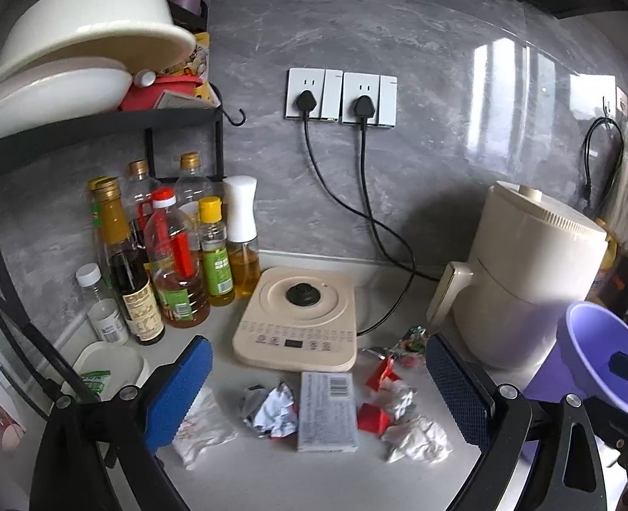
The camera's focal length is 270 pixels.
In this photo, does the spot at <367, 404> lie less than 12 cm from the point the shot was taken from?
no
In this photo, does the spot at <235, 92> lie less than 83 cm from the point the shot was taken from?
yes
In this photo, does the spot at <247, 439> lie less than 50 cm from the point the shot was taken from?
yes
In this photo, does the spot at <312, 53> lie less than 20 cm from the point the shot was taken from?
no
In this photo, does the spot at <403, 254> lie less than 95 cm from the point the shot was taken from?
yes
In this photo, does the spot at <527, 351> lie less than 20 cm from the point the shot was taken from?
no
